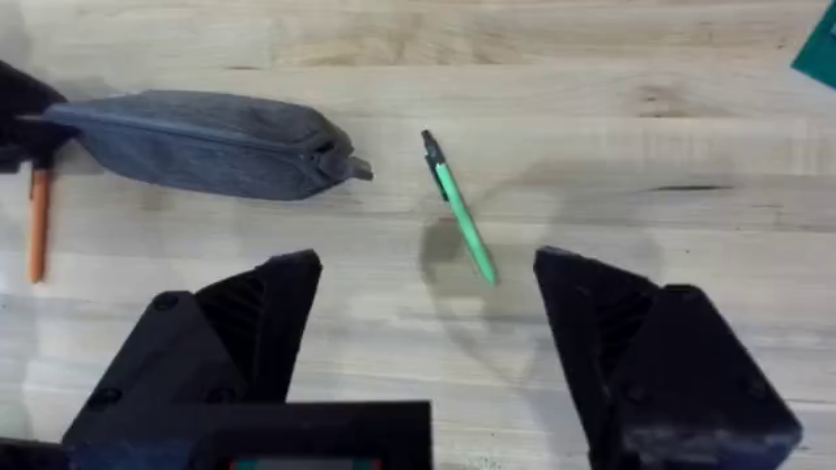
Q1. Let me know the depth of the bag at 210,142. No need to be exact.
A1. 363 millimeters

Q2. How far should the jaws open to grab the bag at 210,142? No need to be exact.
A2. 83 millimeters

Q3. How much distance separates the camera from the green pen at 436,162? No need to be exact.
A3. 413 millimeters

Q4. Using depth, how far is the bag at 210,142 from the green pen at 436,162? No need to be exact.
A4. 180 millimeters

